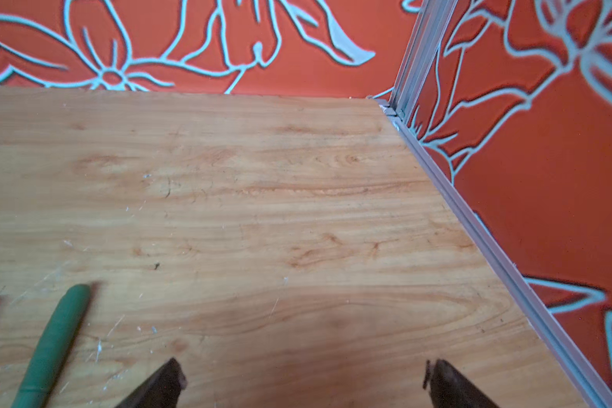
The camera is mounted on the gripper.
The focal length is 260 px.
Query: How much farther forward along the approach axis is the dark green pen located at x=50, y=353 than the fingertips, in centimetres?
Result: 4.2 cm along the approach axis.
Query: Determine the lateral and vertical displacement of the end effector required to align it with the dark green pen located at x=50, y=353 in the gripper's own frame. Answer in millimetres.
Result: It's 143 mm left and 40 mm down.
